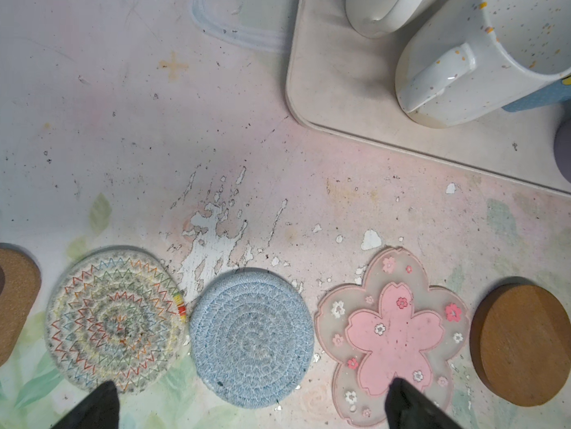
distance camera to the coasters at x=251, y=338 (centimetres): 22.4
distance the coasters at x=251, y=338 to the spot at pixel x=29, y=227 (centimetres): 19.2
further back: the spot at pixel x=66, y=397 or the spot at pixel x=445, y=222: spot at pixel x=445, y=222
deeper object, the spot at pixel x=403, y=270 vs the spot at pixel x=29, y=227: spot at pixel x=403, y=270
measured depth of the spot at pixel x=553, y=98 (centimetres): 28.4
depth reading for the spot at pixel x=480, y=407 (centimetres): 28.6
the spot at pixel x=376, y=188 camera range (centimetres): 27.6
